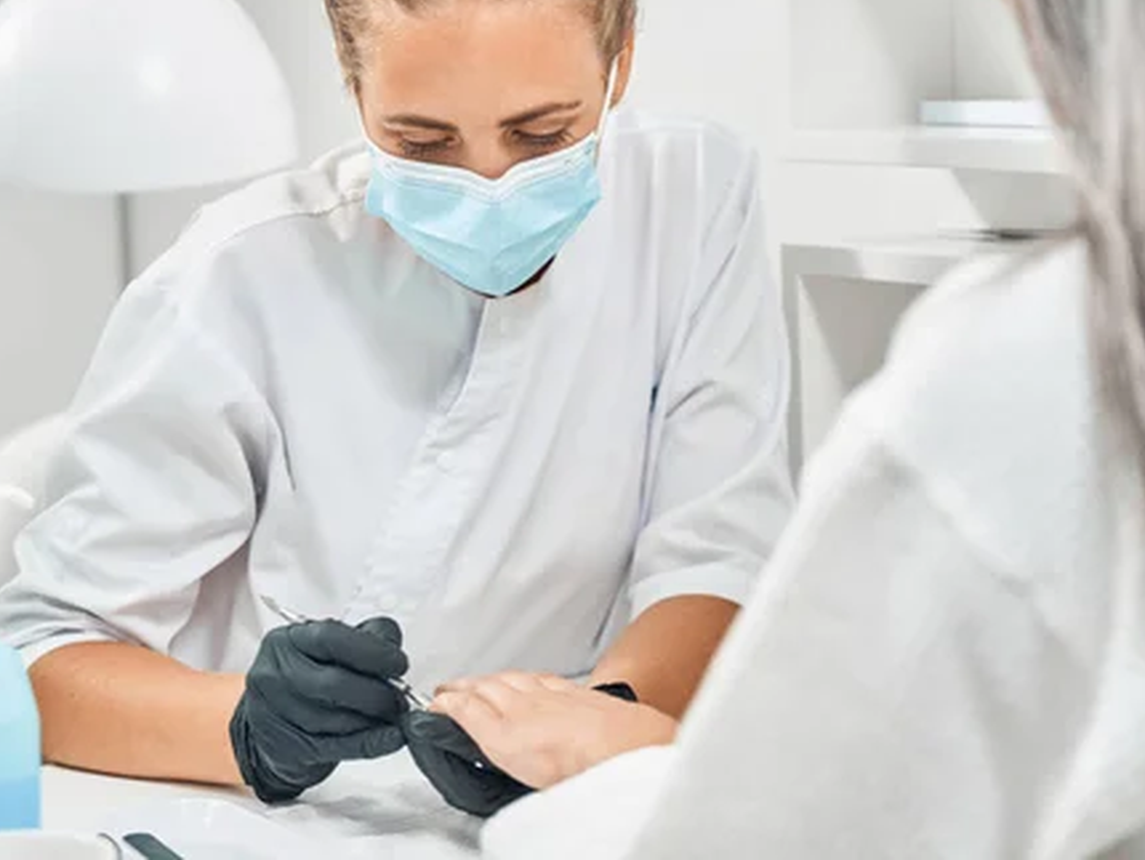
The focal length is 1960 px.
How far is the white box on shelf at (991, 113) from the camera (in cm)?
158.5
